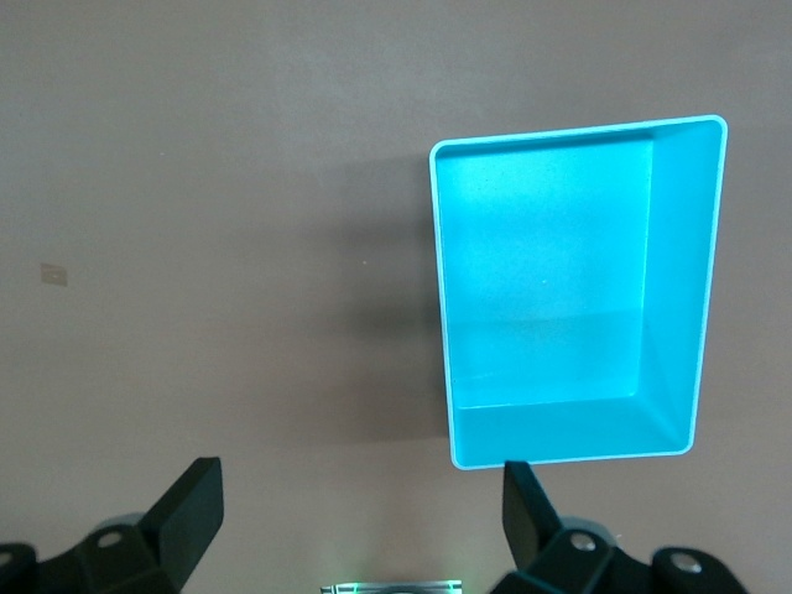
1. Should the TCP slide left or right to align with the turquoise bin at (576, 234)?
Hmm, right.
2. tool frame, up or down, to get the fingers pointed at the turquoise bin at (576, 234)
It's up in the gripper's frame.
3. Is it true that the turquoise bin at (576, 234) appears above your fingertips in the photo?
Yes.
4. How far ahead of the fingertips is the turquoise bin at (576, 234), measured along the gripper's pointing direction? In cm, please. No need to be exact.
36 cm forward.
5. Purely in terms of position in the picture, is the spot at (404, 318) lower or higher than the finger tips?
In the picture, the spot at (404, 318) appears higher than the finger tips.
